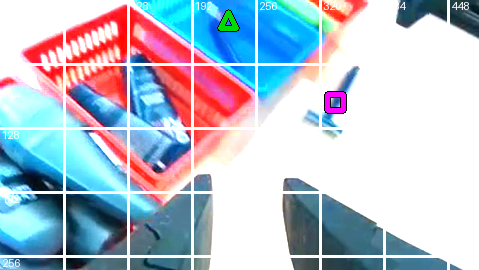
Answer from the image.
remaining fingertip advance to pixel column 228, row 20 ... 339 mm
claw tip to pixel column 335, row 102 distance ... 335 mm
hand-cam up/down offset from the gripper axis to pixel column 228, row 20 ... 19 mm up
